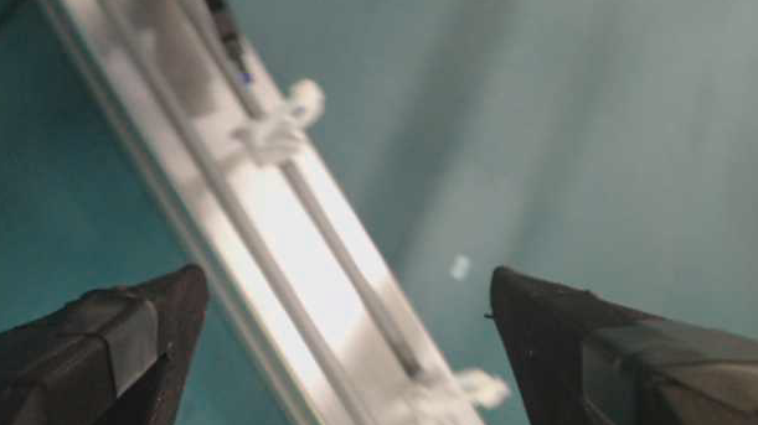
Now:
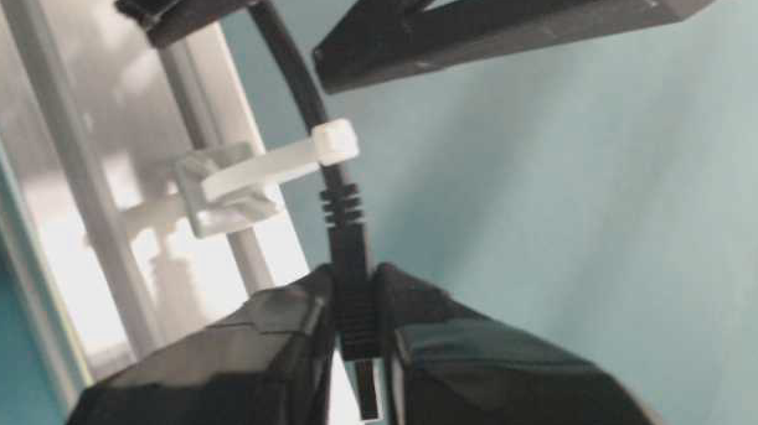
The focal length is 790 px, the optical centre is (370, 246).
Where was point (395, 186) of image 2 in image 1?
[388, 142]
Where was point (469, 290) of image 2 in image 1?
[455, 201]
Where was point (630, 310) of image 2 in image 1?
[588, 200]
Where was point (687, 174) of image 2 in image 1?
[622, 97]
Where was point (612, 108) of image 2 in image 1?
[547, 62]
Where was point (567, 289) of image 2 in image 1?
[532, 191]
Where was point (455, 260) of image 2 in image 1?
[441, 183]
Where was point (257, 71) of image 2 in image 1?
[283, 87]
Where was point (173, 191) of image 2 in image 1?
[242, 157]
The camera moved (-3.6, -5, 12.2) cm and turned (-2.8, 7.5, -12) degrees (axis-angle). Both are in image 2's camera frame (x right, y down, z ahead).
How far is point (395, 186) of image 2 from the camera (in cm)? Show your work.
In image 1: (388, 142)
Lens distortion: small
Corrected for the turn = (388, 142) rotated by (2.8, -7.5, 12) degrees = (310, 97)
Disparity in y = 97 - 186 = -89 px
Pixels from centre = 97 - 246 = -149 px
Depth = (focal length × move down - pixels from centre × move ahead) / disparity = (790 × (-5) - (-149) × 12.2) / (-89) = (-3950 - (-1817.8)) / (-89) = -2132.2 / (-89) = 24.0 cm
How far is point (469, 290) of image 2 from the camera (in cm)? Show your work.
In image 1: (455, 201)
Lens distortion: small
Corrected for the turn = (455, 201) rotated by (2.8, -7.5, 12) degrees = (364, 171)
Disparity in y = 171 - 290 = -119 px
Pixels from centre = 171 - 246 = -75 px
Depth = (focal length × move down - pixels from centre × move ahead) / disparity = (790 × (-5) - (-75) × 12.2) / (-119) = (-3950 - (-915)) / (-119) = -3035 / (-119) = 25.5 cm
